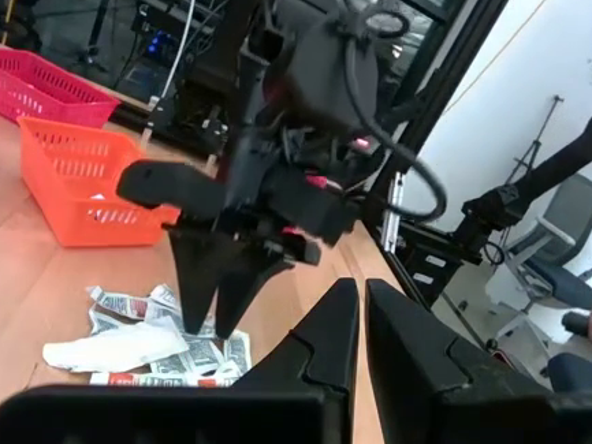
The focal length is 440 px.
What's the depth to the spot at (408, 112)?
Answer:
roughly 73 centimetres
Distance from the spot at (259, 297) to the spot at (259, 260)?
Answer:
roughly 11 centimetres
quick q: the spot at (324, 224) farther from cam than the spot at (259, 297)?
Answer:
no
